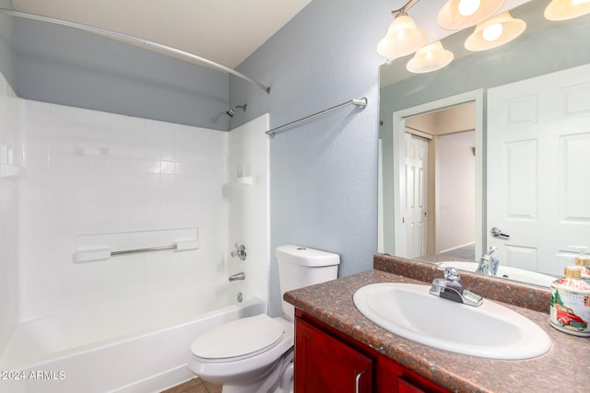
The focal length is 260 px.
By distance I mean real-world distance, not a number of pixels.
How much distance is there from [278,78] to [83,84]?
1.52 m

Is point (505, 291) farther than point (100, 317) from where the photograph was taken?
No

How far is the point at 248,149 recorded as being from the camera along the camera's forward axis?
89.0 inches

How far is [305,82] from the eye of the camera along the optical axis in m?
1.65

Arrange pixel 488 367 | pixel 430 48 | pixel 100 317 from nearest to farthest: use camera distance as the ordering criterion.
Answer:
pixel 488 367
pixel 430 48
pixel 100 317

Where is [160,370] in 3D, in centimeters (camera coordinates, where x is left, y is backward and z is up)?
(83, -158, -108)

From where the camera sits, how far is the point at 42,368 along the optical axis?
1.26 metres

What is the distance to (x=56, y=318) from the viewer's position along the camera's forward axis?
1817 millimetres

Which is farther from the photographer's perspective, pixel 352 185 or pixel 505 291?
pixel 352 185

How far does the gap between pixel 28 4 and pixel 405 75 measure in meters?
2.34

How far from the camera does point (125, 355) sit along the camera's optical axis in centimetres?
146

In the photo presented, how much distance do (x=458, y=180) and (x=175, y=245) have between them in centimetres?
223

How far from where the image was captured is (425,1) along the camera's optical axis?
1056 mm

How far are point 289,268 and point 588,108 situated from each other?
4.40 ft

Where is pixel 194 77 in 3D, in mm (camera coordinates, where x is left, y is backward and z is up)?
(971, -2486, 1155)

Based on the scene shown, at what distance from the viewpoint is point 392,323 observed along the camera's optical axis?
0.65 metres

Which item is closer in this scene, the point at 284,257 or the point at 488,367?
the point at 488,367

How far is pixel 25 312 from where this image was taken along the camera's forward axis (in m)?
1.74

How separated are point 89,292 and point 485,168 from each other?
8.59ft

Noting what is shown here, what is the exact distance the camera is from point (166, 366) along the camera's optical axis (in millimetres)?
1599

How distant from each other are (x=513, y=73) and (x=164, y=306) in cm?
269

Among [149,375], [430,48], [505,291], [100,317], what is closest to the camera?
[505,291]

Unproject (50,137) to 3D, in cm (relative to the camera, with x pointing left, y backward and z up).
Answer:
(177, -185, 43)
